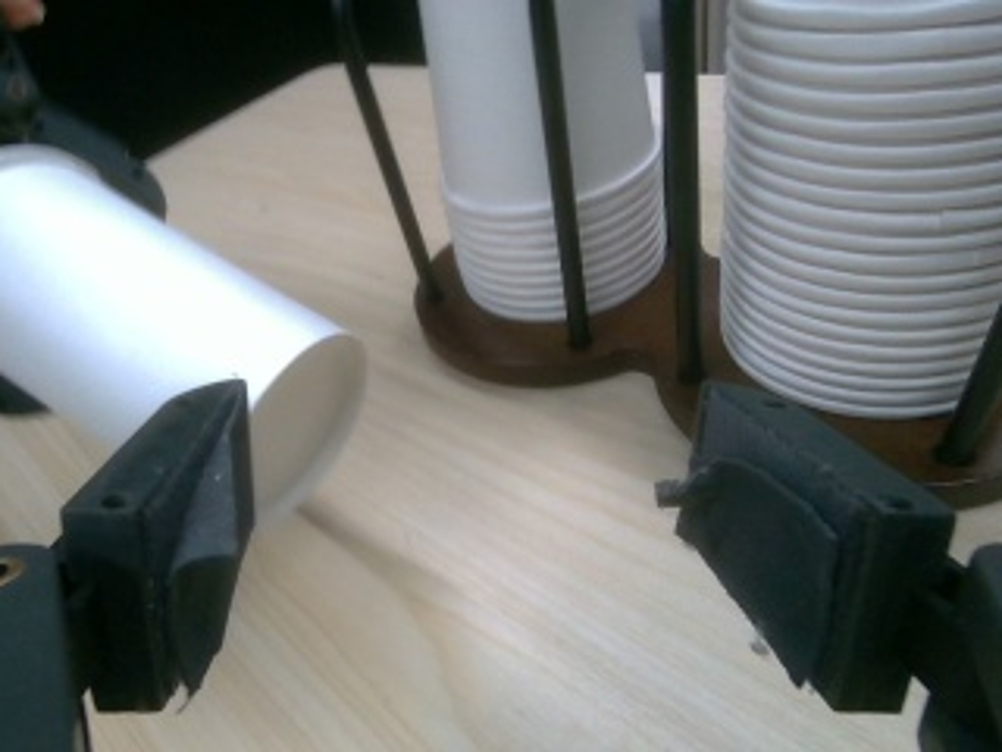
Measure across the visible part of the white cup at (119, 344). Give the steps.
True span ≈ 4.9 cm
Edges: (72, 418), (186, 239)
Apparent span = √((186 - 72)² + (418 - 239)²) = 212 px
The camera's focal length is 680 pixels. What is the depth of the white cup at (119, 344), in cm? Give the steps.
Depth = focal length × true span / apparent span = 680 × 4.9 / 212 = 15.7 cm
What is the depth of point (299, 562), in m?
0.199
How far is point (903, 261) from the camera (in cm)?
14.0
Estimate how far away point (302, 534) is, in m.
0.206
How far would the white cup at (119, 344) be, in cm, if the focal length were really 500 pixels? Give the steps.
Depth = focal length × true span / apparent span = 500 × 4.9 / 212 = 11.6 cm
